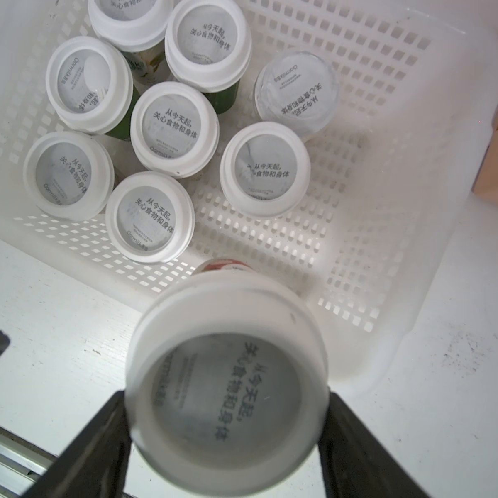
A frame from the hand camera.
Estimate the width of the yogurt cup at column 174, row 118: is it above 6.6 inches?
Answer:
nope
Horizontal direction for moving the white perforated plastic basket at column 354, row 250 to the yogurt cup? (left/right)
Answer:
left
To put the yogurt cup at the white perforated plastic basket at column 354, row 250, which way in the frame must it move? Answer with up or down.
Answer:
down
